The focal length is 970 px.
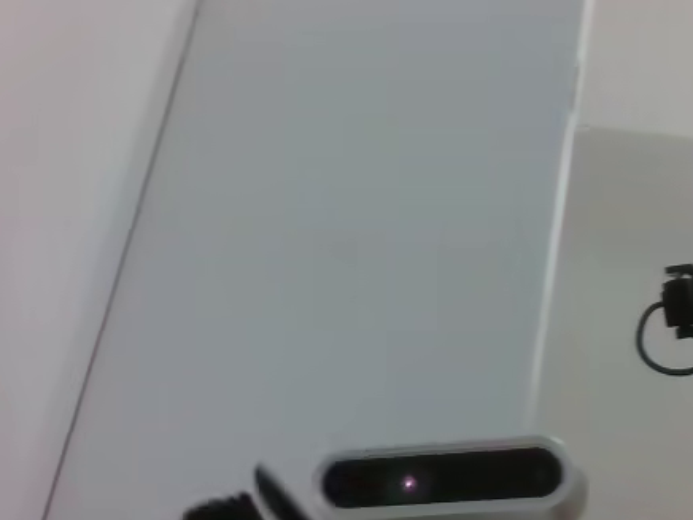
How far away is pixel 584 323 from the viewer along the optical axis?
1.854m

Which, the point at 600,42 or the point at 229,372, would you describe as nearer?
the point at 229,372

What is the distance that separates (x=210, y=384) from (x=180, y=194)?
0.180m

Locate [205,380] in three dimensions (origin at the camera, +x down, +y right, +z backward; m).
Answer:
(0.104, -0.121, -0.830)

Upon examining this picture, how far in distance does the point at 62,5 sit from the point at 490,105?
0.377 m

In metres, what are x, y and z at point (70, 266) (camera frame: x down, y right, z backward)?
(0.006, -0.222, -0.792)

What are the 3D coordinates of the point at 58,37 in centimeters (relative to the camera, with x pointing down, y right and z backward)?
(-16.2, -21.0, -73.0)

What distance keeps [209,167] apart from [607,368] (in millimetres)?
1121

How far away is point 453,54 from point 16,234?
1.406 feet

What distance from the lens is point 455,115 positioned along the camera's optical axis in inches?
35.07

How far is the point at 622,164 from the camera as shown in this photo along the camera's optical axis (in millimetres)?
2008

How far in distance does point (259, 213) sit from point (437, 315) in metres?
0.187

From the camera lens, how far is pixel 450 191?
2.839 feet

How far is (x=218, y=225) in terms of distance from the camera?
2.879 ft

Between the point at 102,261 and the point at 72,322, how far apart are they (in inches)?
2.49

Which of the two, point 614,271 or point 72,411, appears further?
point 614,271

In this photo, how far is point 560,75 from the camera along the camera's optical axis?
89.6 cm

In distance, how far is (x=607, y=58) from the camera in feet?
6.943

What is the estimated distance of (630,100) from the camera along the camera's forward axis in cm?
206.4

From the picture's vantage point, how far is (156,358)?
0.841 meters

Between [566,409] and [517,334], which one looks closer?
[517,334]
